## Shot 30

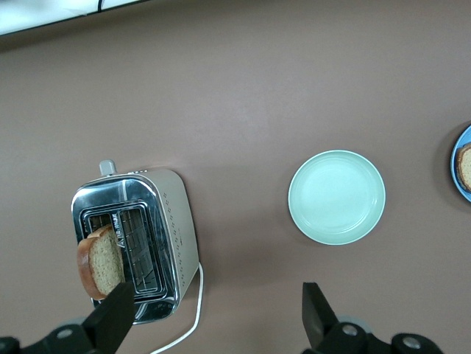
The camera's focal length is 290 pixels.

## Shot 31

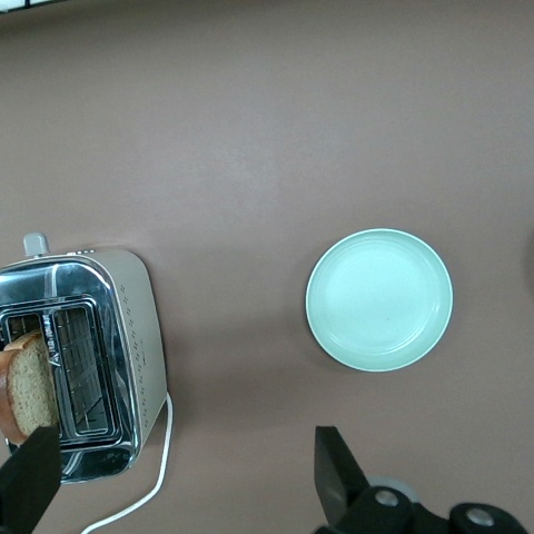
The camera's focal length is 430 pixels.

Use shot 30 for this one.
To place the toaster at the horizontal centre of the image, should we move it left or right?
right
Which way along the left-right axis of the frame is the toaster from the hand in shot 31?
left
